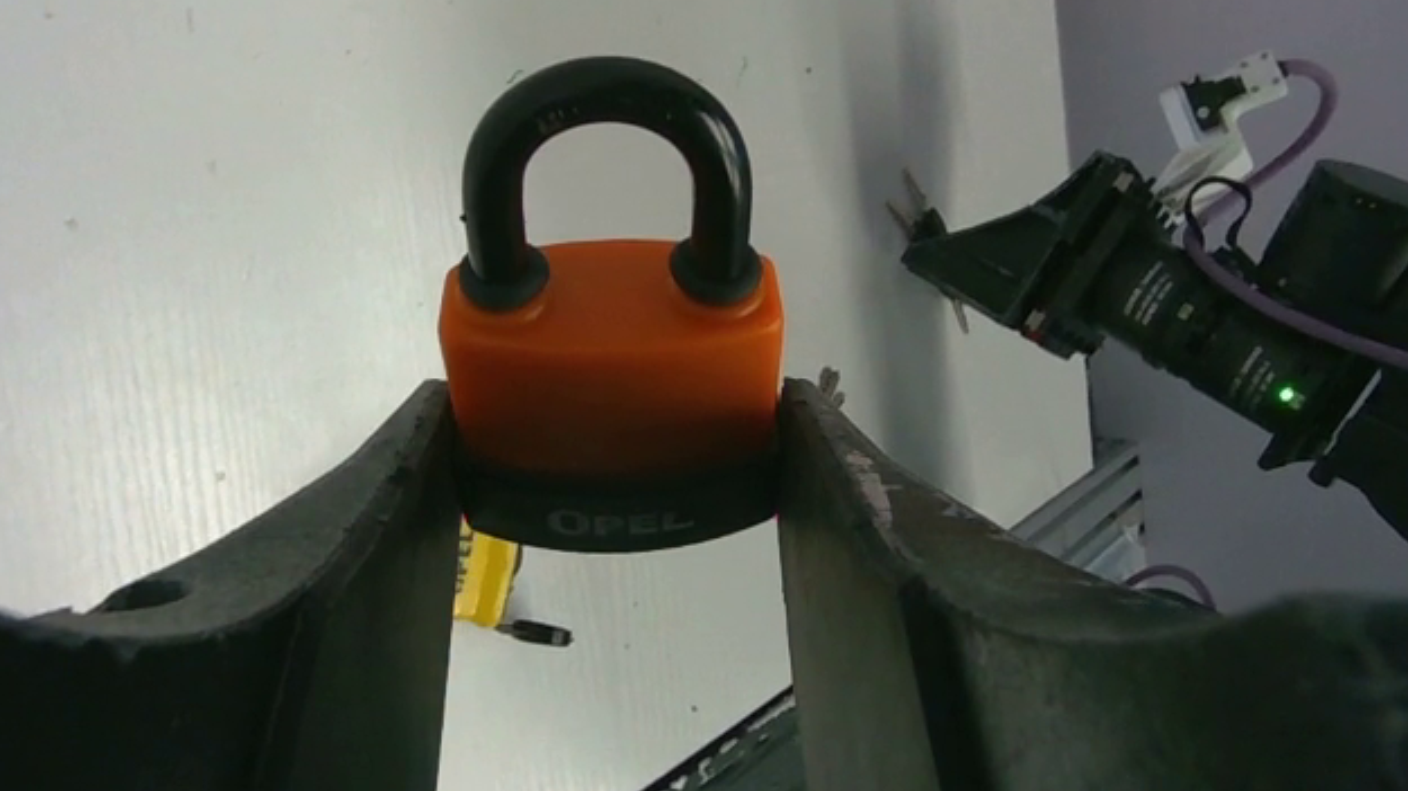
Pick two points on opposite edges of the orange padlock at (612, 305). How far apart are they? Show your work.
Actual span: about 4.3 cm
Endpoints: (442, 305), (782, 305)
Span in the image = 782 - 442 = 340 px
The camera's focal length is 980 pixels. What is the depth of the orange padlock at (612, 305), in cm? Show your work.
Depth = focal length * actual span / span in the image = 980 * 4.3 / 340 = 12.4 cm
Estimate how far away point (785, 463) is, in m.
0.125
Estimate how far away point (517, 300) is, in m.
0.122
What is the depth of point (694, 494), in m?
0.130
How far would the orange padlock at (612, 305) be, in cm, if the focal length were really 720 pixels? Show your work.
Depth = focal length * actual span / span in the image = 720 * 4.3 / 340 = 9.1 cm
